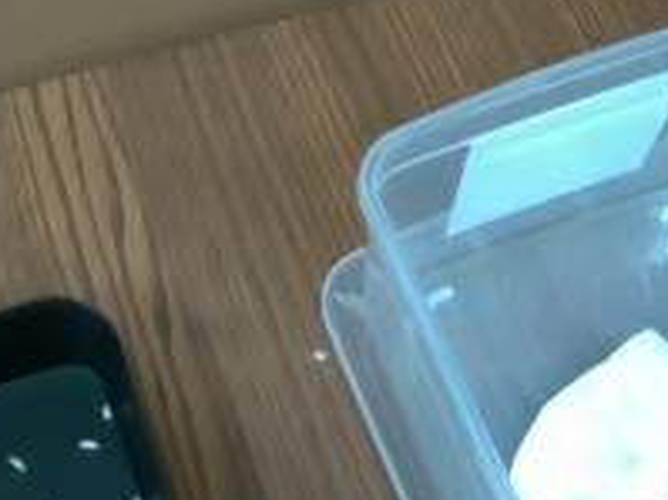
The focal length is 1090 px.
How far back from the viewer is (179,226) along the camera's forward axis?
1.428 ft

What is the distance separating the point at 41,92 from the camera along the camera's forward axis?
1.500 ft

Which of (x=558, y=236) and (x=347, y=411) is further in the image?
(x=558, y=236)

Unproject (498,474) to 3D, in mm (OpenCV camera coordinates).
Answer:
(44, 62, 304)

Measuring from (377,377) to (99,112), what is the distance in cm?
16.3

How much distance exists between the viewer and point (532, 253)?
444mm

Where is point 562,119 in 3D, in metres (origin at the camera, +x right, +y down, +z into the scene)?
(0.076, -0.044, 0.377)

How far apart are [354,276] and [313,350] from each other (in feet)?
0.112

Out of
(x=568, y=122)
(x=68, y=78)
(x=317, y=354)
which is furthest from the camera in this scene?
(x=68, y=78)

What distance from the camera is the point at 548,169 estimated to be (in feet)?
1.328

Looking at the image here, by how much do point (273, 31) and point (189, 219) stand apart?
100 mm

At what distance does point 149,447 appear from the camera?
0.388 metres

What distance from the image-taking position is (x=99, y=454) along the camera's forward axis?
1.280 feet

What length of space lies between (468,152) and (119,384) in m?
0.150

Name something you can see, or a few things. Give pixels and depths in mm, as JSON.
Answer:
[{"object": "tub", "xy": [629, 75], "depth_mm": 379}]

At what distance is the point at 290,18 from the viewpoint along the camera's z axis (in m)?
0.485

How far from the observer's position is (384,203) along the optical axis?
14.30 inches

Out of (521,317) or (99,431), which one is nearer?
(99,431)
